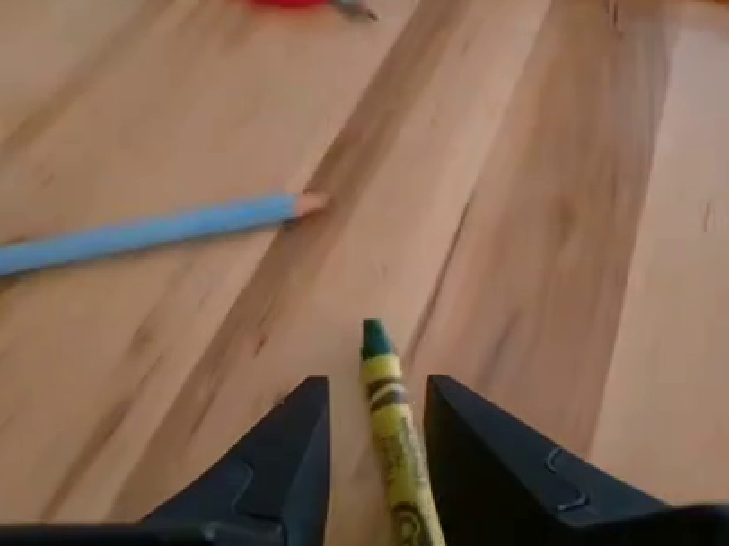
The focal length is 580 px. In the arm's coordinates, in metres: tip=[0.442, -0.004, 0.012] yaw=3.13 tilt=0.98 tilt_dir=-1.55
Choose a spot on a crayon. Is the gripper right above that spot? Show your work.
Crayon: pixel (397, 467)
Going straight down, the gripper lands at: (375, 433)
Gap right in the picture ≈ 0.004 m
Gap up in the picture ≈ -0.007 m
Picture right, in the arm's axes = (cos(yaw), sin(yaw)) = (cos(3.13), sin(3.13)) = (-1.000, 0.012)
Picture up, in the arm's axes = (-sin(yaw), cos(yaw)) = (-0.012, -1.000)
Move = gap right · picture right + gap up · picture up = 0.004 · (-1.000, 0.012) + (-0.007) · (-0.012, -1.000) = (-0.004, 0.007) m
New position = tip + move = (0.442, -0.004) + (-0.004, 0.007) = (0.438, 0.003) m
Distance to move = √((-0.004)² + 0.007²) = 0.008 m
Lined up (within 0.02 m)? 0.008 < 0.02, so yes
